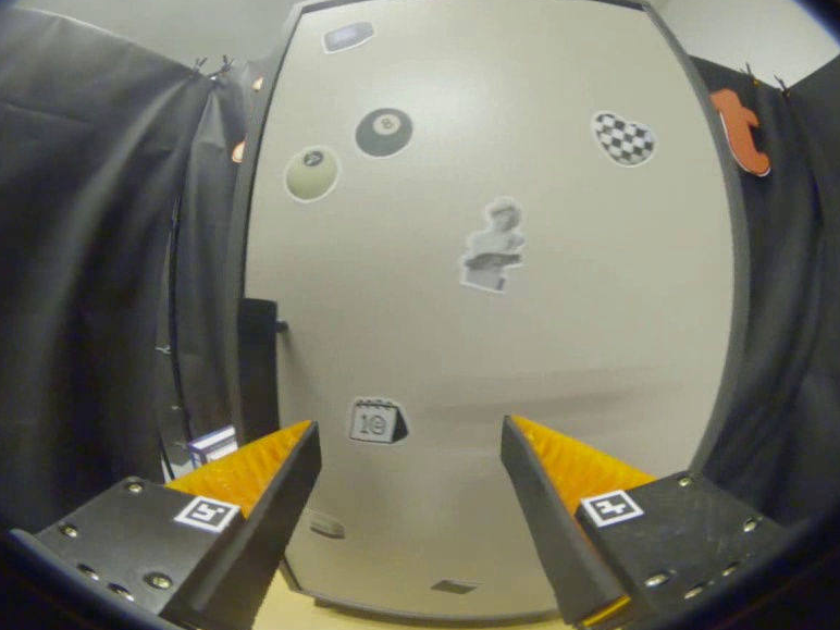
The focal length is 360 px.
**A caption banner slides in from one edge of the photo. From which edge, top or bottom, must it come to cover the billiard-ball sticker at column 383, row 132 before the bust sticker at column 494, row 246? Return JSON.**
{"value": "top"}

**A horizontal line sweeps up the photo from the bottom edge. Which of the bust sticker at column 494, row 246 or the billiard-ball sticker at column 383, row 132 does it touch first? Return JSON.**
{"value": "the bust sticker"}

